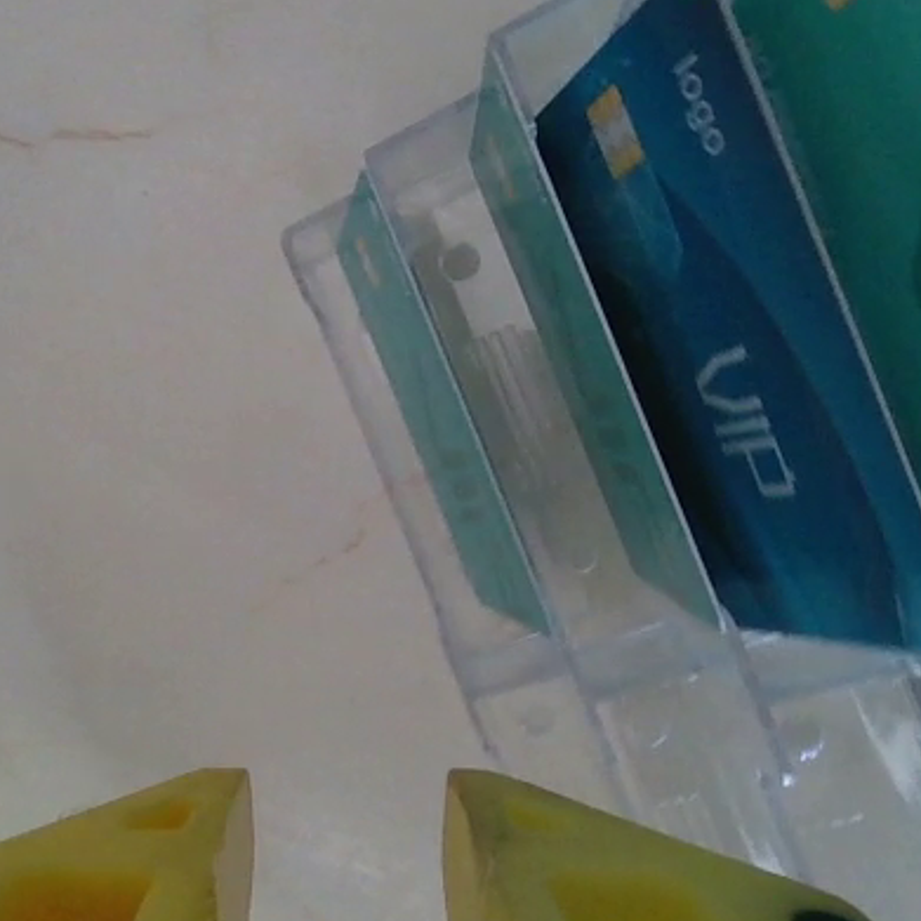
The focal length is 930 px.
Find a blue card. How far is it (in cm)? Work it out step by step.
Pixel: (672, 175)
Edges: (616, 34), (856, 640)
Size in pixels = √((856 − 616)² + (640 − 34)²) = 652 px
True size ≈ 8.4 cm
Distance = focal length × true size / size in pixels = 930 × 8.4 / 652 = 12.0 cm
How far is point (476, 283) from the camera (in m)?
0.201
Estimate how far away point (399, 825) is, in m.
0.222
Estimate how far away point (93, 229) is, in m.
0.223
